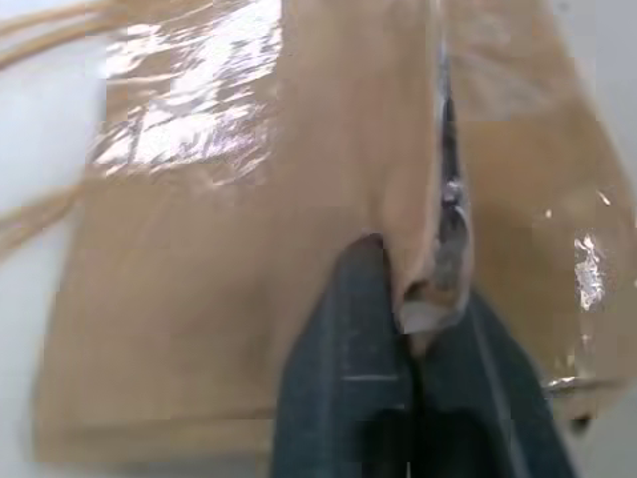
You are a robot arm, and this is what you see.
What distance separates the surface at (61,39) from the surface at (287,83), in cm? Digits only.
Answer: 8.2
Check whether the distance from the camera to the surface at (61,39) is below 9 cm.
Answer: no
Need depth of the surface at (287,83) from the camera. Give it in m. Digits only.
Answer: 0.132
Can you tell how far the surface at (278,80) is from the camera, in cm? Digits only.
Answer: 13.4
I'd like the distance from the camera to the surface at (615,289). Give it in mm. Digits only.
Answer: 92
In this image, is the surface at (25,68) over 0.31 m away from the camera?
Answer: no
